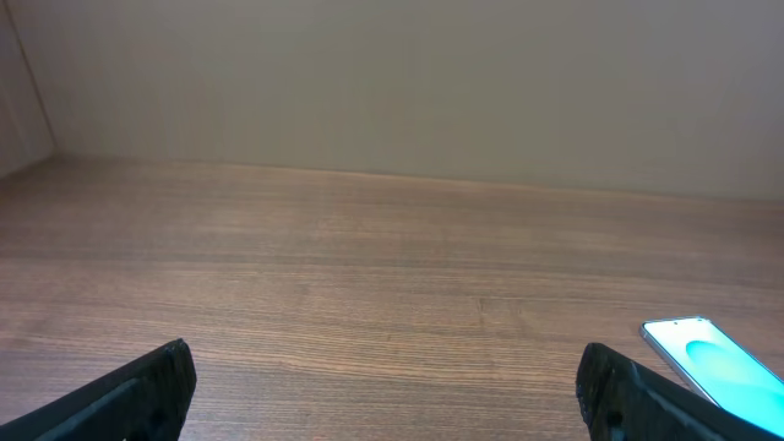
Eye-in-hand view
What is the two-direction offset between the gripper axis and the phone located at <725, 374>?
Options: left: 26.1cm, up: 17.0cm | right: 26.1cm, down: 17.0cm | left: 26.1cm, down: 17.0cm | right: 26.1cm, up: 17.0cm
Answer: right: 26.1cm, down: 17.0cm
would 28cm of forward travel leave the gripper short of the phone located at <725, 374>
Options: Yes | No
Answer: No
